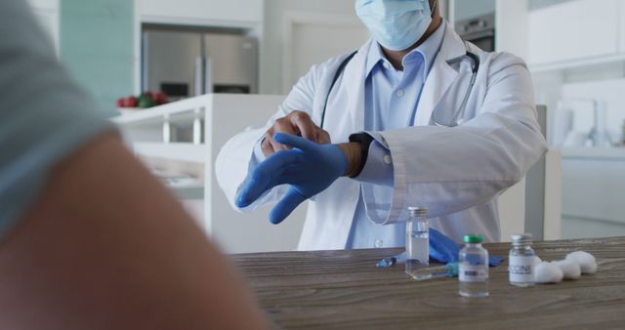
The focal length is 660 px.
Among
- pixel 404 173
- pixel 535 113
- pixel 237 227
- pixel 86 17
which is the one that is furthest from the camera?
pixel 86 17

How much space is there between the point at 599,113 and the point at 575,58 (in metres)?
0.33

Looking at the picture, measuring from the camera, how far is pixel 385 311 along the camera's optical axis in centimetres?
63

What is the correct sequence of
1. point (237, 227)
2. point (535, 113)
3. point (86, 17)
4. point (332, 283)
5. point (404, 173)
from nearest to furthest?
point (332, 283) → point (404, 173) → point (535, 113) → point (237, 227) → point (86, 17)

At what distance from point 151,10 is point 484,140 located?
427 cm

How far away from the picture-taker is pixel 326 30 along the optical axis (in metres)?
5.54

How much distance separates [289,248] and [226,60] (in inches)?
131

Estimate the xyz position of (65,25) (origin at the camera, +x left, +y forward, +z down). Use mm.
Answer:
(1791, 4828, -1011)

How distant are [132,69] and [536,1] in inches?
114

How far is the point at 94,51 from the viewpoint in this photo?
4926mm

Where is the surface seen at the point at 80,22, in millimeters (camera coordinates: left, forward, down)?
(1698, 4867, -1040)

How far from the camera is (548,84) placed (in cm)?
401

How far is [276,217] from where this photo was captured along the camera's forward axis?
103 centimetres

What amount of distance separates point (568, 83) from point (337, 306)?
3633 mm

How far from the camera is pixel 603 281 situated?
2.63 feet

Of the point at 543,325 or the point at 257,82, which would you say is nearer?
the point at 543,325

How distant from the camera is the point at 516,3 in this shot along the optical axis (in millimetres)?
3984

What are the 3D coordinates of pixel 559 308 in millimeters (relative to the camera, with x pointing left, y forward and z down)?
(-244, 658, 142)

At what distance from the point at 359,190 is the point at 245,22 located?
4074 mm

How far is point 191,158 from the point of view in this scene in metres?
2.43

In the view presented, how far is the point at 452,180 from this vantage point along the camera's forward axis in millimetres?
1070

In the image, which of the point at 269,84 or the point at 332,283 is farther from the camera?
the point at 269,84

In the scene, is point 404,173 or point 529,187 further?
point 529,187
